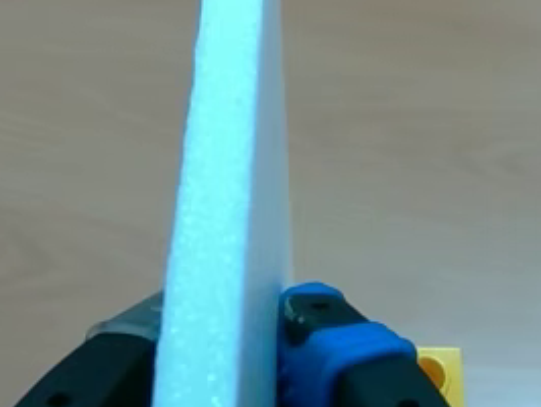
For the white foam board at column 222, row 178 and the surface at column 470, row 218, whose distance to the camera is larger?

the surface at column 470, row 218

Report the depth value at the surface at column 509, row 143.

38.8 cm

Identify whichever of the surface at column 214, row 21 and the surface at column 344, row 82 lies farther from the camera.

the surface at column 344, row 82

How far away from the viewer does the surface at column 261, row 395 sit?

9.3 cm

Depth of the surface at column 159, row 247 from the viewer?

34.6 cm

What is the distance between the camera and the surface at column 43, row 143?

38.7 cm

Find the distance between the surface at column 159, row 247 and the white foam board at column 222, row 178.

26.6 cm

